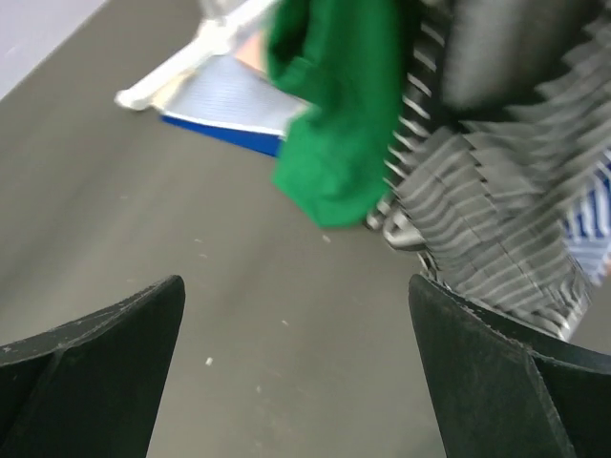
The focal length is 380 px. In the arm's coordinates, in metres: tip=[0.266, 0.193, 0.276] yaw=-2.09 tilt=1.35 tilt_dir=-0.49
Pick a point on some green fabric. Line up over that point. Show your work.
Green fabric: pixel (338, 52)
Spot straight below the gripper: (327, 369)
Error right in the image ~ 0.022 m
Error up in the image ~ 0.160 m
Image right, in the arm's axes = (cos(yaw), sin(yaw)) = (cos(-2.09), sin(-2.09)) = (-0.496, -0.868)
Image up, in the arm's axes = (-sin(yaw), cos(yaw)) = (0.868, -0.496)
Move = error right * image right + error up * image up = 0.022 * (-0.496, -0.868) + 0.160 * (0.868, -0.496) = (0.128, -0.098) m
Goal = tip + move = (0.266, 0.193) + (0.128, -0.098) = (0.394, 0.095) m
Length of the move = sqrt(0.128**2 + (-0.098)**2) = 0.161 m
Lined up before moving (within 0.02 m)? 0.161 >= 0.02, so no
